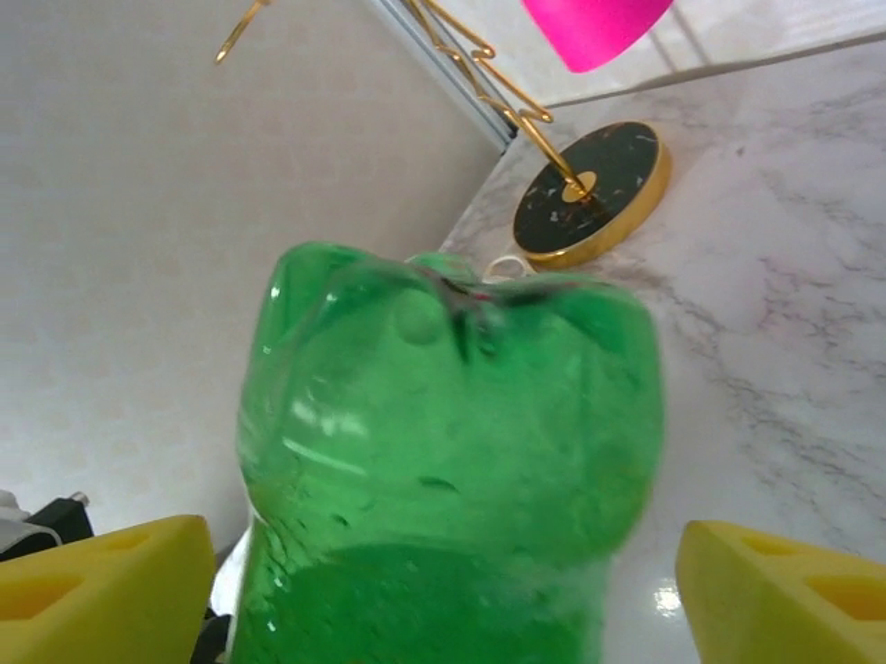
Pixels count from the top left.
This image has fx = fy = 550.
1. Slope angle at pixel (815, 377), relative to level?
0 degrees.
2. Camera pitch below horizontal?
31 degrees.
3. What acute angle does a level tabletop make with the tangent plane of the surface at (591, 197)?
2 degrees.
